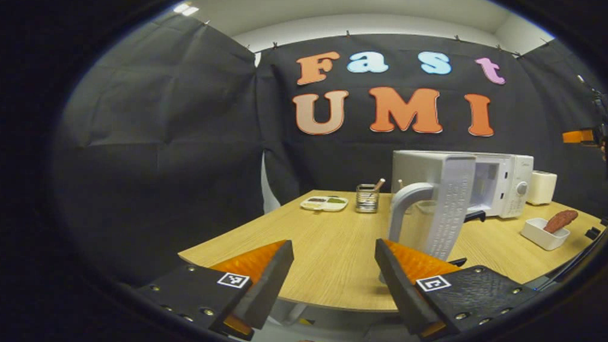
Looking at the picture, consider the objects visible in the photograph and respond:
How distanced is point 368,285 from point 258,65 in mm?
1529

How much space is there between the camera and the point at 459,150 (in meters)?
0.74

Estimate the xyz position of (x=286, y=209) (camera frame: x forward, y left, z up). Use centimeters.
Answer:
(72.6, 7.1, -16.7)

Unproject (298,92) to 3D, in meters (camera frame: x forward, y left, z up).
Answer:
(1.096, 0.049, 0.543)

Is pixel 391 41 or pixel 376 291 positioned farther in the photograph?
pixel 391 41

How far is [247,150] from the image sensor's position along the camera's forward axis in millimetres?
1151

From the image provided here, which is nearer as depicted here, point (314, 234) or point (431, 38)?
point (314, 234)

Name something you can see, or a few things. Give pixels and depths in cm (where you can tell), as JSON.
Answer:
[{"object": "white rectangular dish", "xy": [542, 233]}, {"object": "small palette tray", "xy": [324, 203], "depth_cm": 73.7}, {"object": "white microwave oven", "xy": [504, 180]}, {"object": "wooden table", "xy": [321, 249], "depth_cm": 41.0}, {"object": "white toaster", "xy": [542, 187]}]

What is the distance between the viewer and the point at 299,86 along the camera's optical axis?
1.09m

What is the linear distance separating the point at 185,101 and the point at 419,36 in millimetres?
1359

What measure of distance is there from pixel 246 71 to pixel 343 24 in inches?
32.46

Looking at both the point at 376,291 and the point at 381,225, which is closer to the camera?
the point at 376,291

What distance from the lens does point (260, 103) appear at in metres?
1.21

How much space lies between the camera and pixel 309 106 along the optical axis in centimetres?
106.2

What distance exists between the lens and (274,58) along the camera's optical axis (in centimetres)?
114.2

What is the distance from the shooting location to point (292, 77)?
43.48 inches

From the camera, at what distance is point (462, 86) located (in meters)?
0.66

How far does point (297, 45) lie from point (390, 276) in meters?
1.46
